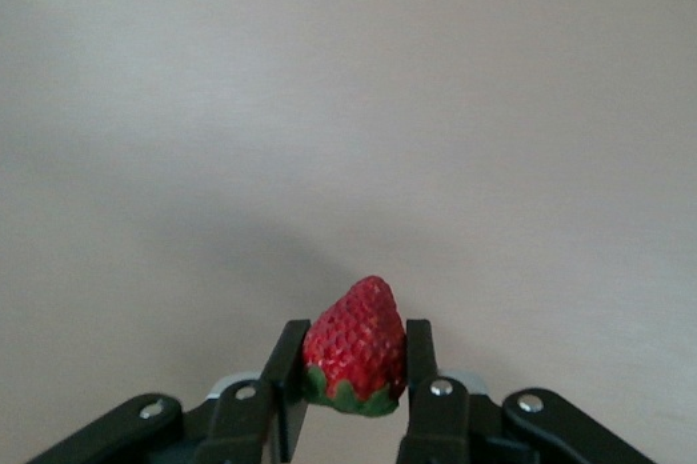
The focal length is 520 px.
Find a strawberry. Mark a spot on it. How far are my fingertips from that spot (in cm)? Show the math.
Where the fingertips would meet: pixel (358, 352), depth ≈ 16.4 cm
Strawberry: pixel (355, 347), depth ≈ 14.0 cm
Forward = object depth - fingertip depth = 14.0 - 16.4 = -2.4 cm
Right of the fingertips ≈ 0.1 cm
Down from the fingertips ≈ -1.0 cm
Straight-line distance = √(forward² + right² + down²) = √((-2.4)² + 0.1² + (-1.0)²) = 2.6 cm
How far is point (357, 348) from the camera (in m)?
0.139
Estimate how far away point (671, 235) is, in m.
0.229
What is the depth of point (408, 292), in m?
0.240
